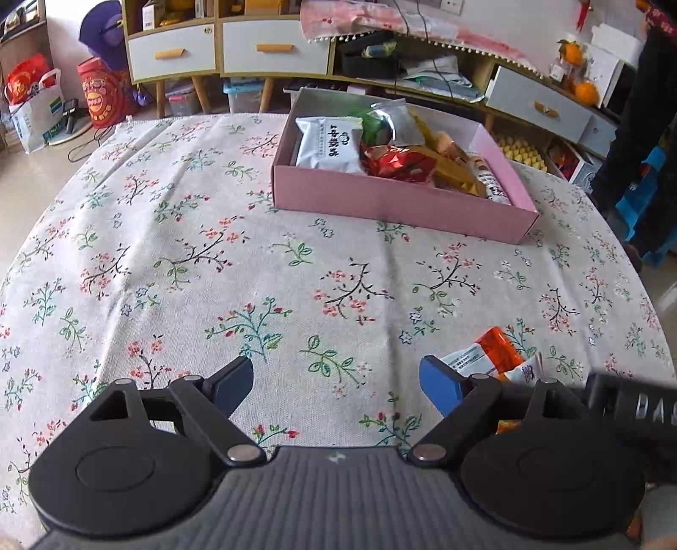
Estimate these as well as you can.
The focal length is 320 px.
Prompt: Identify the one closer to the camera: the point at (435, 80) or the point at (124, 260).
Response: the point at (124, 260)

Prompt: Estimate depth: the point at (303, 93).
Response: 12.5 in

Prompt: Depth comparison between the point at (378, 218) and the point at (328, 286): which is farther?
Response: the point at (378, 218)

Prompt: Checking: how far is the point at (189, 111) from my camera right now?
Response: 37.7 in

